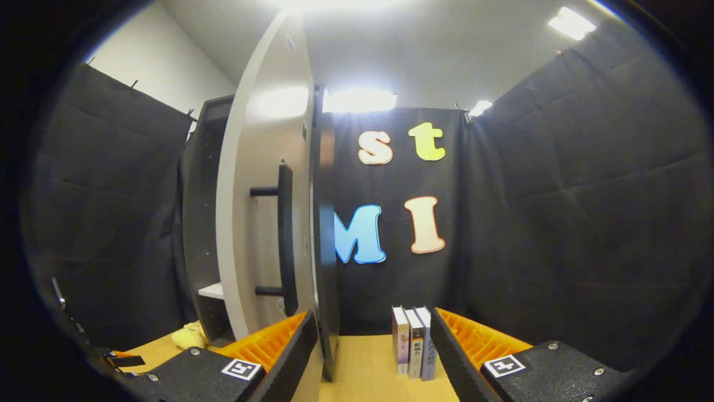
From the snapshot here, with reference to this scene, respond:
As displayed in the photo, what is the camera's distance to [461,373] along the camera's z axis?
6.7 centimetres

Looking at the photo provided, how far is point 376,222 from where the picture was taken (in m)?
1.02

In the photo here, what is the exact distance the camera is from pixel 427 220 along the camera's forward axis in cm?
100.5

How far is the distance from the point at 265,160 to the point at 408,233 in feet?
2.87

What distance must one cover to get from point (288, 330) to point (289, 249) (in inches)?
3.56

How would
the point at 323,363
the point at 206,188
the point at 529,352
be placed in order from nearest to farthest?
the point at 529,352 → the point at 323,363 → the point at 206,188

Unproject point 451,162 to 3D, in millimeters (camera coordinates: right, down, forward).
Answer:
(481, -227, 1085)

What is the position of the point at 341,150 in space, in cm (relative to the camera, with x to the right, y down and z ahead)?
(-8.0, -29.3, 114.5)

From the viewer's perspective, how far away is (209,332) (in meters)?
0.47

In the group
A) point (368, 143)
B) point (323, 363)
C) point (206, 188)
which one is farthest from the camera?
point (368, 143)

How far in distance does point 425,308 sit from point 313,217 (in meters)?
0.45

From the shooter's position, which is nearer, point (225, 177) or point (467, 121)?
point (225, 177)

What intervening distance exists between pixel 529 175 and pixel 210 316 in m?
1.21

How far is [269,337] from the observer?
3.80 inches

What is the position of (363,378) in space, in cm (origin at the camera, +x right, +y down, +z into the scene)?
(0.8, 59.8, 48.2)

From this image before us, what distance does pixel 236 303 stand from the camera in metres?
0.14

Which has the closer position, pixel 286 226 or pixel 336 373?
pixel 286 226

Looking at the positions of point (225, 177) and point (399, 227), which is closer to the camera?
point (225, 177)

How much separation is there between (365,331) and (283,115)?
1038 millimetres

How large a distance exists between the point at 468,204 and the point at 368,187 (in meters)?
0.49

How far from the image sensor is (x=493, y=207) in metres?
0.86

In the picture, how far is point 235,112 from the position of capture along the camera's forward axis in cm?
14.9

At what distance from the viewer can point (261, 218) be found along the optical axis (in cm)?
20.6
